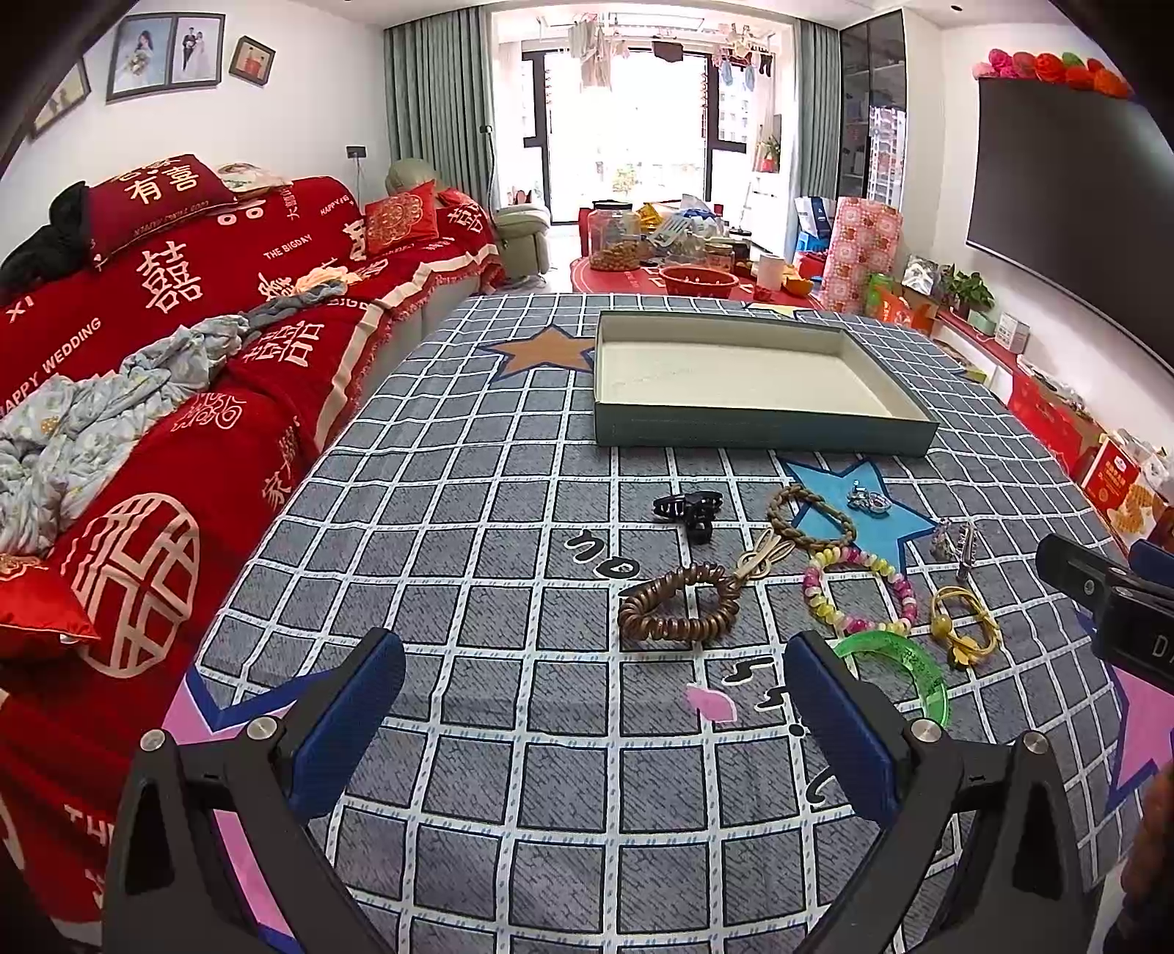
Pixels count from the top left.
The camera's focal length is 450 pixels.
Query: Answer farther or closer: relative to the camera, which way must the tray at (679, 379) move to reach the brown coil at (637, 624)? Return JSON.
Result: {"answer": "closer"}
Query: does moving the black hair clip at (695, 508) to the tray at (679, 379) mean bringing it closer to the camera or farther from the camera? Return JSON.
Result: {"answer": "farther"}
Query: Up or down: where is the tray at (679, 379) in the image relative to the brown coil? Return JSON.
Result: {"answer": "up"}
